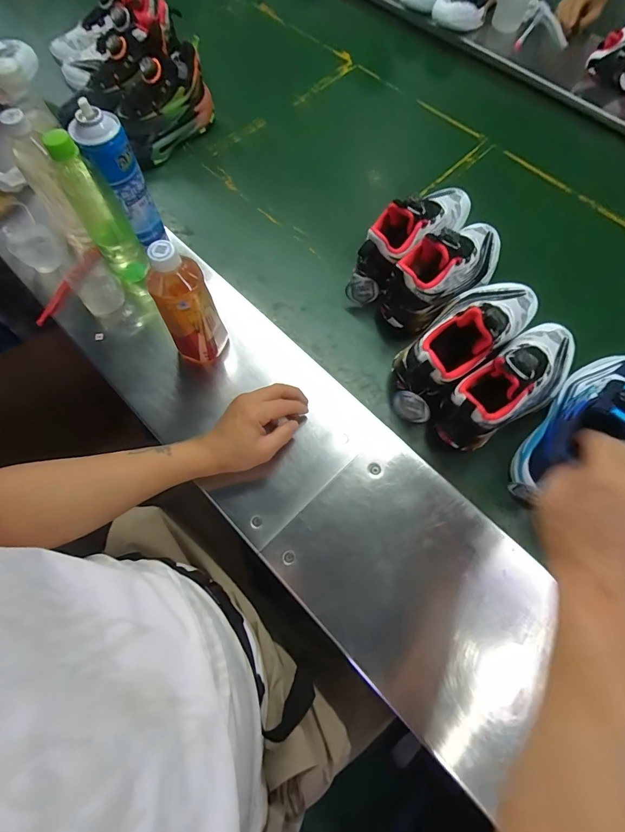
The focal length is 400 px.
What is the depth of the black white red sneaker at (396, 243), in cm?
63.3
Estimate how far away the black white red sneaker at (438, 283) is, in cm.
60.7
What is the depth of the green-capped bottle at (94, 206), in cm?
55.6
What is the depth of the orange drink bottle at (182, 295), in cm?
51.9
